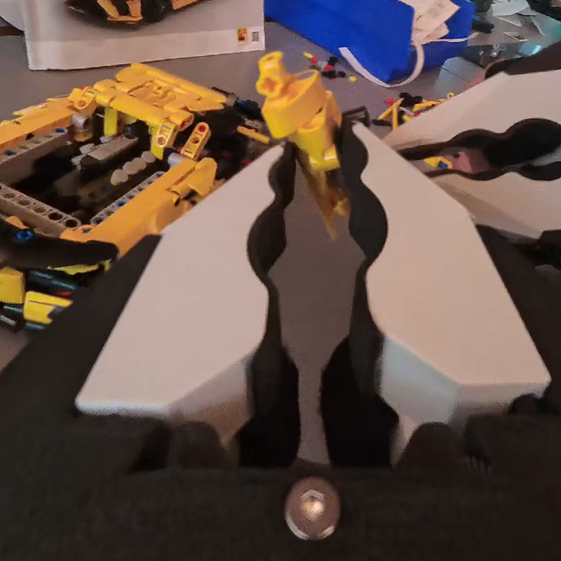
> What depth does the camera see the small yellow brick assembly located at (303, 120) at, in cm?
It's 12.5 centimeters away.
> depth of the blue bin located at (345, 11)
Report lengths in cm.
Around 54.1 centimeters.
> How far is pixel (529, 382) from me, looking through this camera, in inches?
2.7 inches from the camera.
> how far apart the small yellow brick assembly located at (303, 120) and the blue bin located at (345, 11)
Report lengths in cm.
It comes to 52.2 centimeters.
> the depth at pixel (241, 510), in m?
Pixel (241, 510) sits about 0.056 meters away.
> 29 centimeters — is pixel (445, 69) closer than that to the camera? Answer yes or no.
No.
